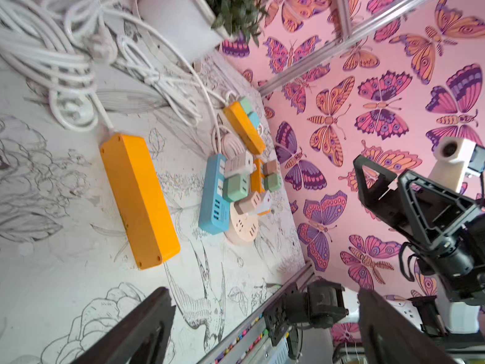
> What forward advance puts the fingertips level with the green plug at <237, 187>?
289 mm
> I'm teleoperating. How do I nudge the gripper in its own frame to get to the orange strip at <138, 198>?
Left by 155 mm, down by 42 mm and forward by 153 mm
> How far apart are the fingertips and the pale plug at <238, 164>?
344 mm
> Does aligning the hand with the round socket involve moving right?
No
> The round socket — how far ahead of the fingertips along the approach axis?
295 mm
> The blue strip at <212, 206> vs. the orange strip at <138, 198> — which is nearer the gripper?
The orange strip
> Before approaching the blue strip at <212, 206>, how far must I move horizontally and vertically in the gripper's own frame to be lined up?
Left by 98 mm and down by 119 mm
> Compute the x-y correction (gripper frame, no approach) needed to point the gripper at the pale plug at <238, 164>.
Left by 58 mm and down by 75 mm
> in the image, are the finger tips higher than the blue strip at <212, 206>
No
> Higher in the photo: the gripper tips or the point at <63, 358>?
The gripper tips
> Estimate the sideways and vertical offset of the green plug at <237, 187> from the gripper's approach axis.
Left by 57 mm and down by 102 mm
